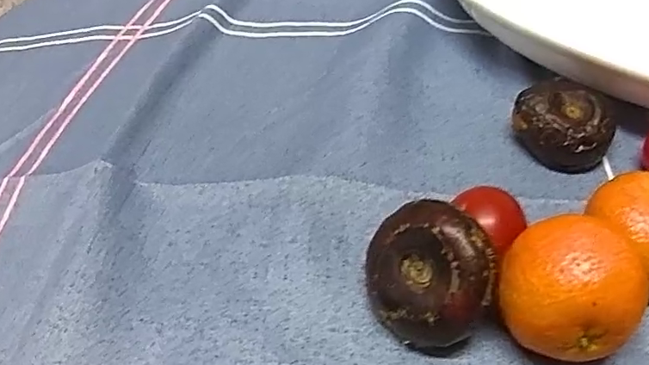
With the origin at the small orange fruit located at column 571, row 281 and x increasing to the right in the image, is the dark wrinkled fruit located at column 429, row 265's x coordinate positive or negative?
Negative
Turned a quarter turn clockwise, would the dark wrinkled fruit located at column 429, row 265 sit above the small orange fruit located at column 571, row 281 in the picture?
Yes
